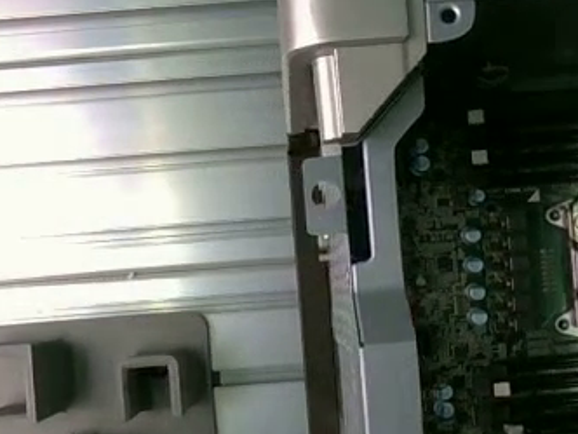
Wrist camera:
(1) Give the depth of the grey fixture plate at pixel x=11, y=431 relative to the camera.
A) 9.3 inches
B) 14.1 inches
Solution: B
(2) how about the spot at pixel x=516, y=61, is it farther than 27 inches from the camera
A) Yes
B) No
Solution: B
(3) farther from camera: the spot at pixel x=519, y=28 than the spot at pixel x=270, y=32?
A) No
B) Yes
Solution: A
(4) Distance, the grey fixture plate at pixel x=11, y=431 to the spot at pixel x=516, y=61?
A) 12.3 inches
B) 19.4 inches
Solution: A
